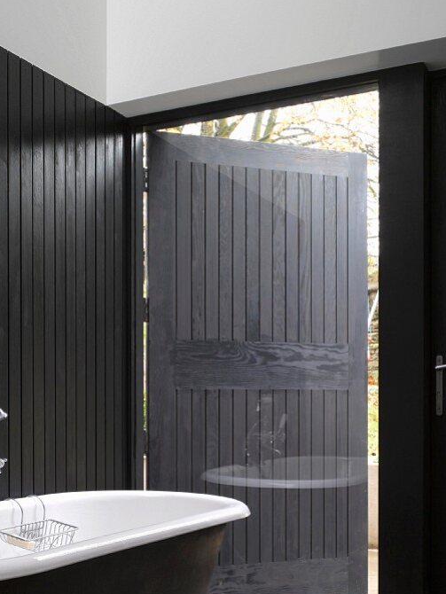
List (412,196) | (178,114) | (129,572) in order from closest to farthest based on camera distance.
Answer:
(129,572), (412,196), (178,114)

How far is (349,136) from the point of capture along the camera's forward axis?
3628 mm

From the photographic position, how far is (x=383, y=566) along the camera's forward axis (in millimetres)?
3359

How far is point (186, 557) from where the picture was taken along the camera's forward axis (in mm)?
2688

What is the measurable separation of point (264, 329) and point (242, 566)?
38.4 inches

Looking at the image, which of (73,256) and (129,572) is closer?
(129,572)

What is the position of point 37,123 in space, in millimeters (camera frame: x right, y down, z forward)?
(-694, -649, 3403)

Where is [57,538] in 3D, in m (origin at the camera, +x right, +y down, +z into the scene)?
(-0.55, 0.80, 3.00)

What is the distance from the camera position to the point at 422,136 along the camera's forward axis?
3.37 m

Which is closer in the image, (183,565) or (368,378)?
(183,565)

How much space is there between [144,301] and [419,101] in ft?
4.73

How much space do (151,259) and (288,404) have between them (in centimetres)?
89

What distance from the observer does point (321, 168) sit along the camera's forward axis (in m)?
3.63

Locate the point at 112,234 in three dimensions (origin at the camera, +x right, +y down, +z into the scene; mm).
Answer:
(-472, -266, 3866)

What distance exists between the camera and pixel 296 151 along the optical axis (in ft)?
12.1

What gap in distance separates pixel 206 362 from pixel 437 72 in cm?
149

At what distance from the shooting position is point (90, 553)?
7.38ft

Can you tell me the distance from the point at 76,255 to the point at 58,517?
1048 mm

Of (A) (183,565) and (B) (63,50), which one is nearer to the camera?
(A) (183,565)

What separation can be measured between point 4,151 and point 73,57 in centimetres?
68

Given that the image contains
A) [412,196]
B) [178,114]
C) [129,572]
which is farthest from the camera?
[178,114]

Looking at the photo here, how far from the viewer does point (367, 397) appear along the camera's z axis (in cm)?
354

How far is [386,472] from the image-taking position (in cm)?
338
